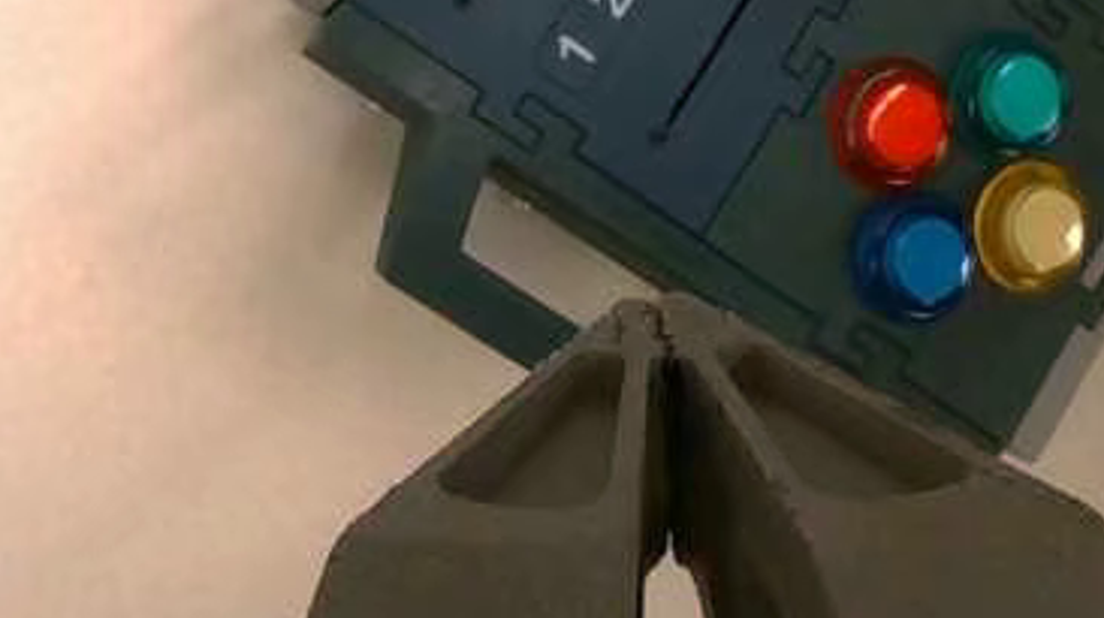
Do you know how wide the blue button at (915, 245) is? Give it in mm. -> 29 mm
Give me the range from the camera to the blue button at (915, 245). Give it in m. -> 0.312 m
